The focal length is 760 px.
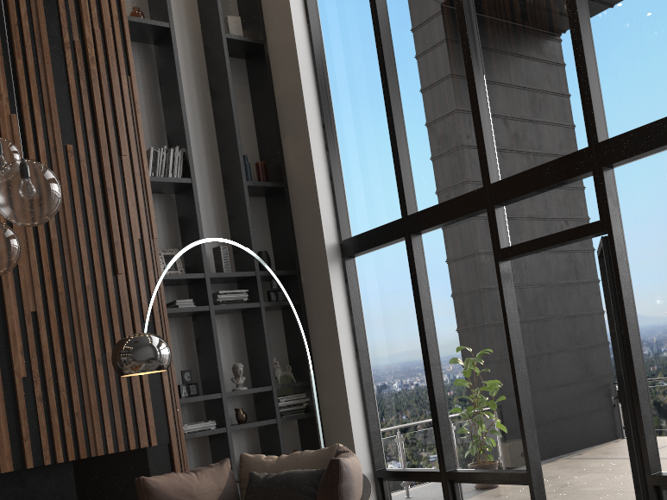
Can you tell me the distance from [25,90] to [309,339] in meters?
3.08

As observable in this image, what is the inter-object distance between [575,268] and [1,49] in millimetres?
7185

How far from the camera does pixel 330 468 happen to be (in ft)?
13.1

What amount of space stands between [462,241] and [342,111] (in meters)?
1.83

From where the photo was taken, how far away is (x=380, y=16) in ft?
21.0

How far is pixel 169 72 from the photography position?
678cm

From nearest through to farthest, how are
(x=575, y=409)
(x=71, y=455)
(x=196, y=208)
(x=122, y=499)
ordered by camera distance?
(x=71, y=455) < (x=122, y=499) < (x=196, y=208) < (x=575, y=409)

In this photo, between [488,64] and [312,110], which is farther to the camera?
[312,110]

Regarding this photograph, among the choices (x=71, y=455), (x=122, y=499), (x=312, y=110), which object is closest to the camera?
(x=71, y=455)

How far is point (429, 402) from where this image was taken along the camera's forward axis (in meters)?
5.93

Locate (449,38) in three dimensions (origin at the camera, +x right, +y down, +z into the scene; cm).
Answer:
(86, -155, 593)

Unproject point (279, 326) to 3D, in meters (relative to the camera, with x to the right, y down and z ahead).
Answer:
(-0.52, 0.72, 7.12)

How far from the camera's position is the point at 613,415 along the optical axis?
385 inches

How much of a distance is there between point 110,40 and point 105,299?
2065mm

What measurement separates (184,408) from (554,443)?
15.8 ft

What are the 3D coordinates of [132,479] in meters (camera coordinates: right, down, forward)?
(-1.54, 1.75, 5.55)

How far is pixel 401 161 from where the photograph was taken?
6215mm

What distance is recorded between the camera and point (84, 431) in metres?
5.31

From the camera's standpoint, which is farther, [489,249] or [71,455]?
[489,249]

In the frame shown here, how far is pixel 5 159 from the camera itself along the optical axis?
2.95 metres

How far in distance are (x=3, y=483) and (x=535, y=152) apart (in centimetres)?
445

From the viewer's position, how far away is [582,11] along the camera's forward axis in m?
4.98

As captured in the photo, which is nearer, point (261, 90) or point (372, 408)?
point (372, 408)
